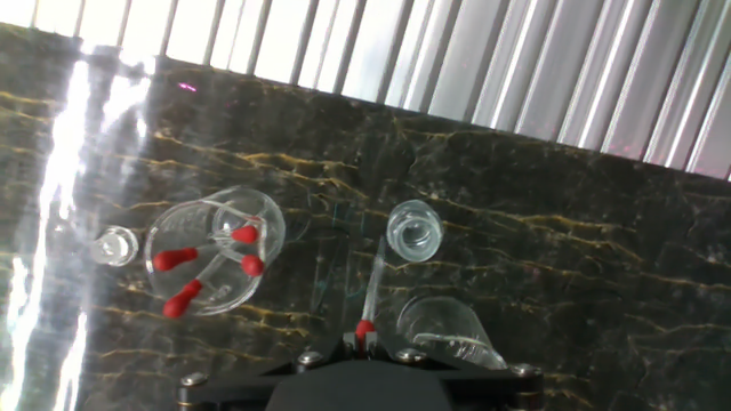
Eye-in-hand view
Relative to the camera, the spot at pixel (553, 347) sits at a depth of 48 cm.
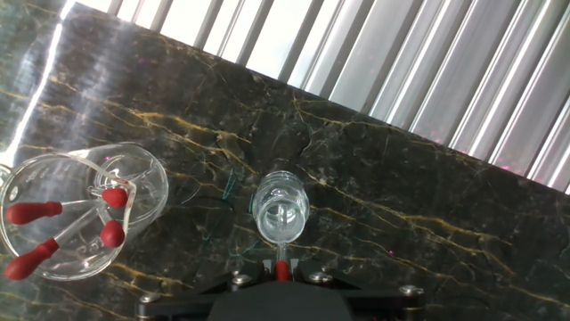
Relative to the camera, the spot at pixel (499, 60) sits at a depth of 36 cm.
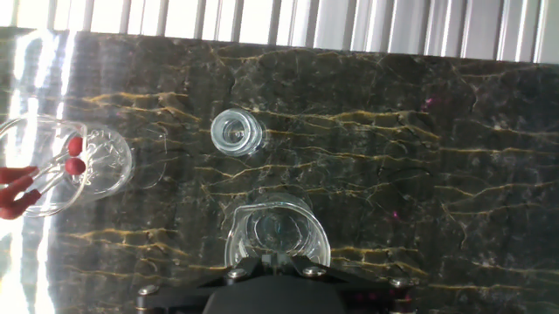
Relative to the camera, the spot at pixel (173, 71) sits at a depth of 42 cm.
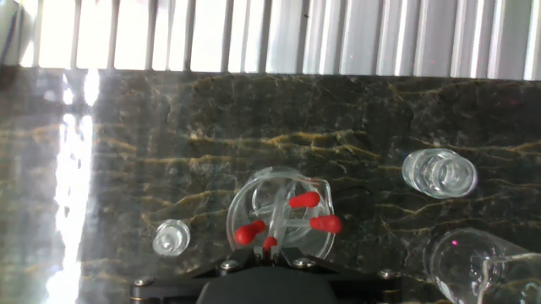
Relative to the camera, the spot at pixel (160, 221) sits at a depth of 41 cm.
